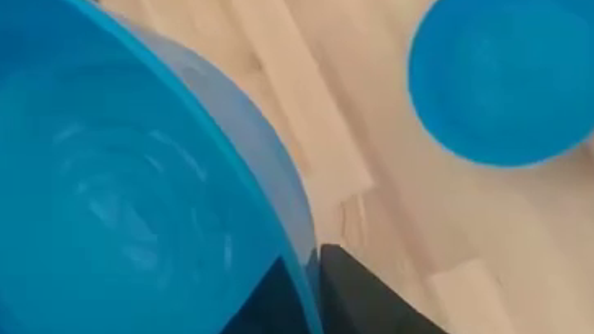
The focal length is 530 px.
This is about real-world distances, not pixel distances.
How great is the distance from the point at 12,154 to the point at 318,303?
0.096m

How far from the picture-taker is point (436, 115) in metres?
0.363

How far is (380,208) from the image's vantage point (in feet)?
1.385

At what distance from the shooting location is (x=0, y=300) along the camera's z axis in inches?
5.54

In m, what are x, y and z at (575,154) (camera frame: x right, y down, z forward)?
(0.177, -0.008, 0.351)

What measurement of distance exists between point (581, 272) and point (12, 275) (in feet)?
1.121

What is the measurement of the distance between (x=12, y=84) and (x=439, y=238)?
334 mm

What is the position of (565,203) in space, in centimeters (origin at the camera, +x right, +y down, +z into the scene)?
(17.4, 2.4, 35.6)

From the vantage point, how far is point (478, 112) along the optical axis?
373 millimetres

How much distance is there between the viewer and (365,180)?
42.6 centimetres

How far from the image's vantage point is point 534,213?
0.366m

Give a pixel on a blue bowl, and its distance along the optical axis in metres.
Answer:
[49, 208], 0.138 metres

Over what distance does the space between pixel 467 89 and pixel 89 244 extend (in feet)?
0.993

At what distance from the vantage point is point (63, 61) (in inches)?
4.80

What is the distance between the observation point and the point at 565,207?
357 millimetres

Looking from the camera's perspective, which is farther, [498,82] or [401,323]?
[498,82]

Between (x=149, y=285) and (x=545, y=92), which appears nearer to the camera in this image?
(x=149, y=285)

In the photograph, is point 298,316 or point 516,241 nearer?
point 298,316
